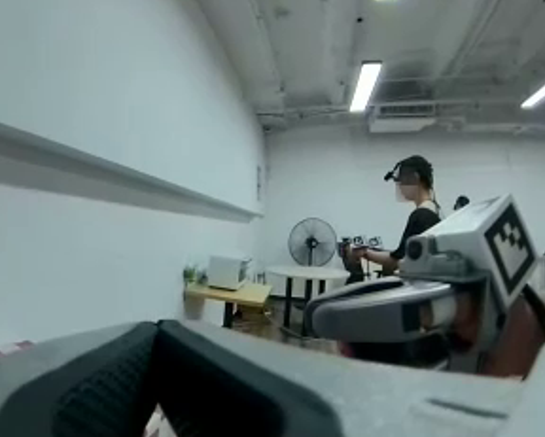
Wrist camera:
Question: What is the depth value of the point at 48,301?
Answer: 33.4 in

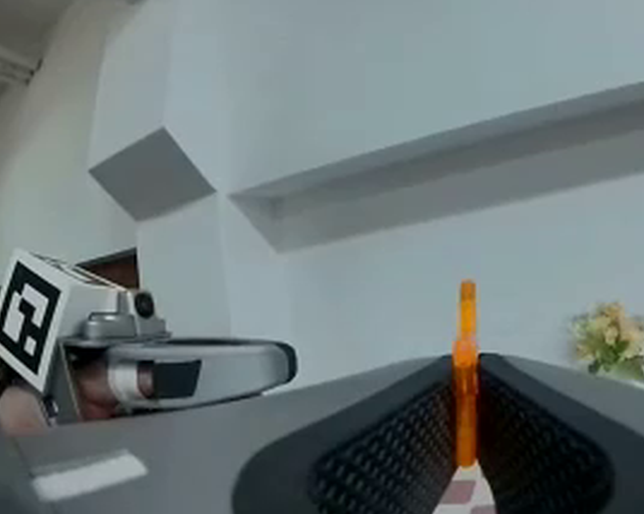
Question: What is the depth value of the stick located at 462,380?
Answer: 4.0 in

